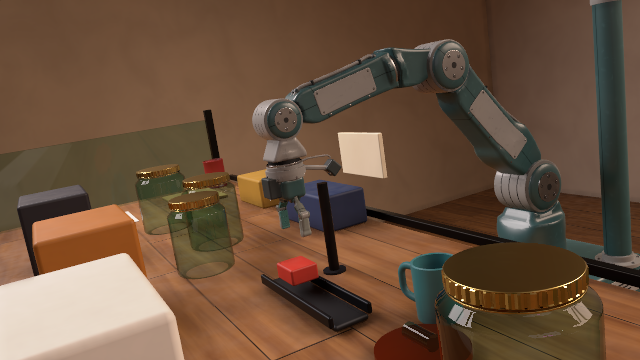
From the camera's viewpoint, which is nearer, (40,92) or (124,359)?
(124,359)

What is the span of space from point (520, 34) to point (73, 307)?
5.065 metres

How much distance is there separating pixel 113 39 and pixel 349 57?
186.8 centimetres

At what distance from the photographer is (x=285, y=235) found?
4.191ft

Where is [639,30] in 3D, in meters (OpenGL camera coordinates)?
(2.390, 1.118, -3.912)

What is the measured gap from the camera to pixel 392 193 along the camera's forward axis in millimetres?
4754

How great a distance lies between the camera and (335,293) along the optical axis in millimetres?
845

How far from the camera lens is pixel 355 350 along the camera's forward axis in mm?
689

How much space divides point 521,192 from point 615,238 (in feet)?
0.681

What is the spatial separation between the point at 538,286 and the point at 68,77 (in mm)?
3576

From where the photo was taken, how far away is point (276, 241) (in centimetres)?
123.8

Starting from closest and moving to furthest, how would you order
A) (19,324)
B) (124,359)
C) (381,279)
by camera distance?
(124,359) → (19,324) → (381,279)

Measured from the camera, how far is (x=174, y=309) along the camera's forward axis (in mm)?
918

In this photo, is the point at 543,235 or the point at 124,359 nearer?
the point at 124,359

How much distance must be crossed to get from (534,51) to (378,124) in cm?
158.3

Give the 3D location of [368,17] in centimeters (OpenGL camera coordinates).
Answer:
(41.4, 138.7, -446.5)

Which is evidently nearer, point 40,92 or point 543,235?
point 543,235

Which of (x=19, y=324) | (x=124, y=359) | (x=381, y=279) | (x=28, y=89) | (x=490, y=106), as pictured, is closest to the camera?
(x=124, y=359)

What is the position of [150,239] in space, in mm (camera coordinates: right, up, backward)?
(-465, -163, -1435)

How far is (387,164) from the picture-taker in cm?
469.9

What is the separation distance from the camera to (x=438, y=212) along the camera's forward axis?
187.50 inches

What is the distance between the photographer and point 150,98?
3661 mm

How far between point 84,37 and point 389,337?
339.4 centimetres
